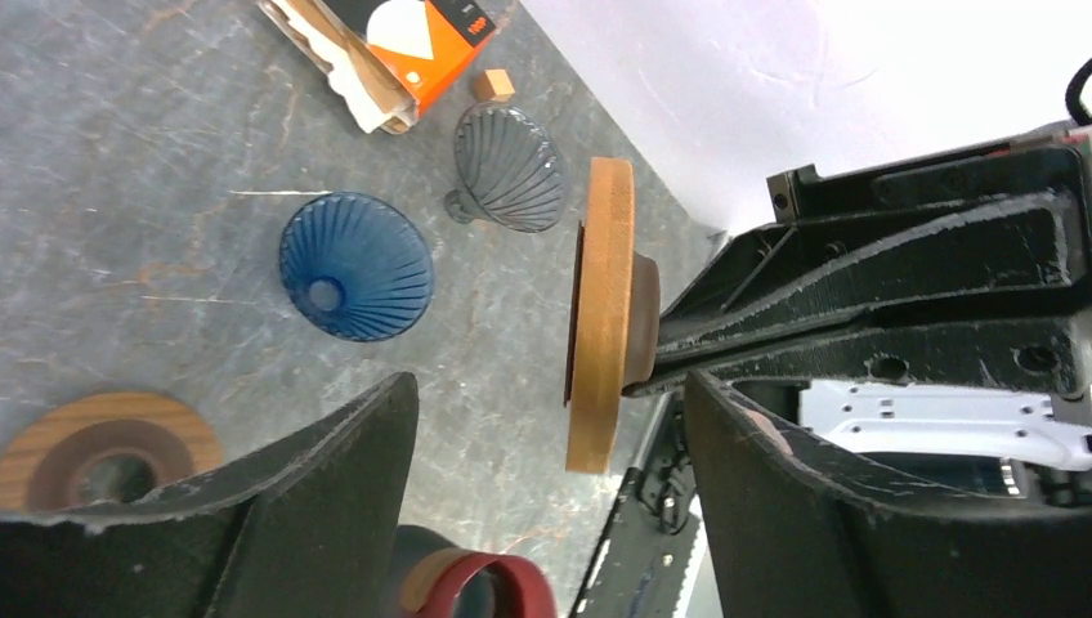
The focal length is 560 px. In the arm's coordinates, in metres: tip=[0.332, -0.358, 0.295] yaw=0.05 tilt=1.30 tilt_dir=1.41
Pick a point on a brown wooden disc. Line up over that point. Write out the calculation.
Brown wooden disc: pixel (142, 425)
Going straight down, the gripper lands at: (547, 380)
Offset right in the picture ≈ -0.081 m
Offset up in the picture ≈ 0.012 m (as if seen from straight overhead; perspective puts the point's pixel below the landing spot)
Picture right, in the arm's axes = (cos(yaw), sin(yaw)) = (cos(0.05), sin(0.05)) = (0.999, 0.050)
Picture up, in the arm's axes = (-sin(yaw), cos(yaw)) = (-0.050, 0.999)
Move = offset right × picture right + offset up × picture up = -0.081 × (0.999, 0.050) + 0.012 × (-0.050, 0.999) = (-0.082, 0.008) m
Target = tip + move = (0.332, -0.358) + (-0.082, 0.008) = (0.250, -0.350) m
Distance to move = √((-0.082)² + 0.008²) = 0.082 m
Lined up before the move (within 0.02 m)? 0.082 ≥ 0.02, so no
